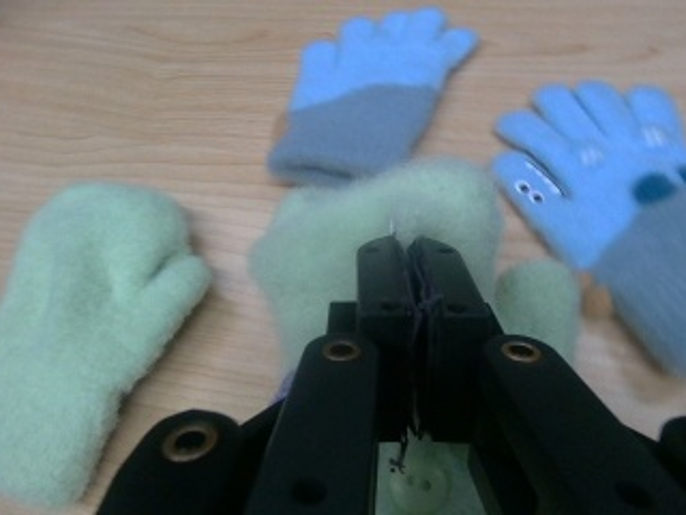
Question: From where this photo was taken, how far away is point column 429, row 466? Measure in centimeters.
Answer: 8.2

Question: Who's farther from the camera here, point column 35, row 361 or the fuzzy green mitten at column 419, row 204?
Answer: point column 35, row 361

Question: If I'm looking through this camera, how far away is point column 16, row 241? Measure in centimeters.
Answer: 21.5

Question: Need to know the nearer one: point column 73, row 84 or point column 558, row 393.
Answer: point column 558, row 393

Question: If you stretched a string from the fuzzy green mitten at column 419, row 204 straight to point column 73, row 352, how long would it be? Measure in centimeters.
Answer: 12.8

